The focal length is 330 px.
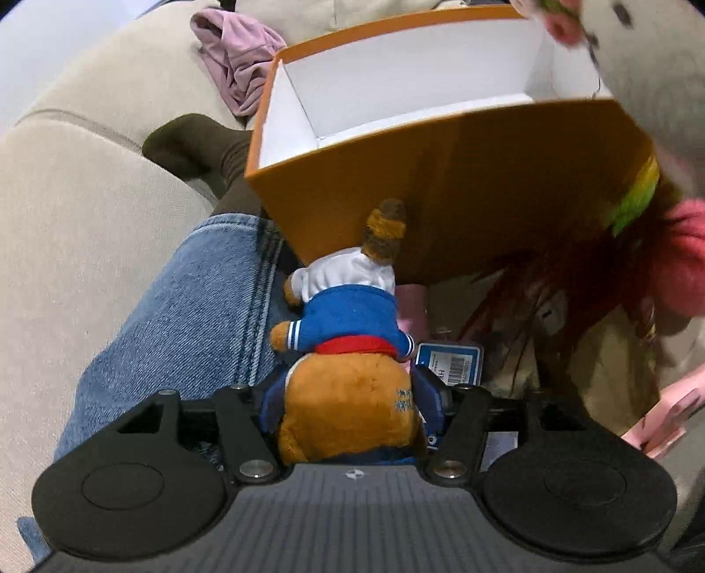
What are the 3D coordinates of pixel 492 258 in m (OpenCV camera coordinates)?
(0.090, -0.024, 0.202)

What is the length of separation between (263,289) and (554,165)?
0.17 m

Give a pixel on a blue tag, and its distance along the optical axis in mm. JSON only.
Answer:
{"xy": [449, 361], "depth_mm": 173}

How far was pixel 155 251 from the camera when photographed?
0.26 m

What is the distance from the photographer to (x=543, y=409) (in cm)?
7.9

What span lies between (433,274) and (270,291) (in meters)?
0.10

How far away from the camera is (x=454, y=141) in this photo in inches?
4.96

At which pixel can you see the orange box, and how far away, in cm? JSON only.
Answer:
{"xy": [462, 189], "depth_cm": 15.1}

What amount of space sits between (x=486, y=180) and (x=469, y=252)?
5.8 centimetres

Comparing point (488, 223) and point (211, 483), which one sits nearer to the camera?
point (211, 483)

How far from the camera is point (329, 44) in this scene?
0.25m

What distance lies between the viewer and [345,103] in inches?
11.97

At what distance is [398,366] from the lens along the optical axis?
0.14 m

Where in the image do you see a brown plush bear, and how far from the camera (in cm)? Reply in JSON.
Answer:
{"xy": [348, 352], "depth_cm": 14.3}

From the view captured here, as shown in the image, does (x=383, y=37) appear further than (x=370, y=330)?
Yes

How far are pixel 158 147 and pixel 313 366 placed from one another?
1.079 feet

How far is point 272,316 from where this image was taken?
6.90 inches

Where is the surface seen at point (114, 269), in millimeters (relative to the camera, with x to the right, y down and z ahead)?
(-200, -21, 222)

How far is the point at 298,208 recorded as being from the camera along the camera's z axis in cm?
15.3

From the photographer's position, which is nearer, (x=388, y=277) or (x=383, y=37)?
(x=388, y=277)
